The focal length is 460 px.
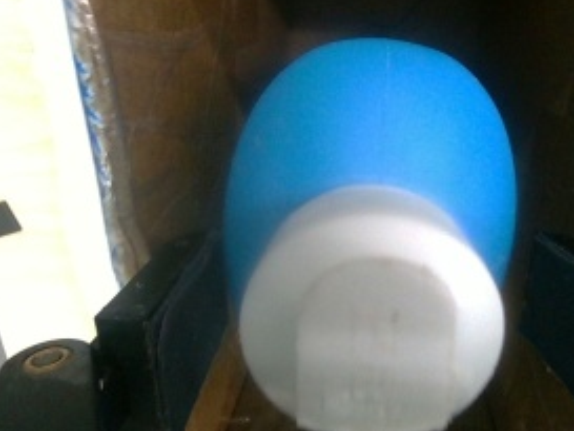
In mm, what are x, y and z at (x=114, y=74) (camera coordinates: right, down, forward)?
(-28, -23, 78)

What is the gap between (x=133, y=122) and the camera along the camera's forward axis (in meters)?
0.084

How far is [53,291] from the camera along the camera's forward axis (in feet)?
1.057

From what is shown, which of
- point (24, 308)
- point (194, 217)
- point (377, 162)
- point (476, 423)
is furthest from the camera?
point (24, 308)

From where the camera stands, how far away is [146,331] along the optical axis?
0.064 metres

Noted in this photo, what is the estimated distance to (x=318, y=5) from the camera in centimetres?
21.4

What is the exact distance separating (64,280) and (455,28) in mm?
283

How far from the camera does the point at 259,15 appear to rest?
16.1 cm

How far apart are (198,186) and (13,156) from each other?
22.6 cm

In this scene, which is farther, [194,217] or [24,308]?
[24,308]

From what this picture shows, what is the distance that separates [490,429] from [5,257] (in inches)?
12.25

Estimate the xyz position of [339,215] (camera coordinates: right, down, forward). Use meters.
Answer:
(0.006, 0.000, 0.052)

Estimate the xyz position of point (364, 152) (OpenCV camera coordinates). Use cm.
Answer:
(1.2, -1.0, 7.0)

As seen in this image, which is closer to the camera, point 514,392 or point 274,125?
point 274,125

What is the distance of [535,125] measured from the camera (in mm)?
133

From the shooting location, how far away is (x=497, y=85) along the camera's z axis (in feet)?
0.572

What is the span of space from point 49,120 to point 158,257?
0.735ft

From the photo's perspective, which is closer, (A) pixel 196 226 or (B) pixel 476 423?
(A) pixel 196 226

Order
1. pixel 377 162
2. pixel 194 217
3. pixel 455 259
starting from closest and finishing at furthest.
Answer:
1. pixel 455 259
2. pixel 377 162
3. pixel 194 217

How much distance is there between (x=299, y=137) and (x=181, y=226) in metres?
0.036

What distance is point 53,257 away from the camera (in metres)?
0.311

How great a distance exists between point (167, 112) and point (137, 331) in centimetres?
4.9

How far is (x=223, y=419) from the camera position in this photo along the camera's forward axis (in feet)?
0.470
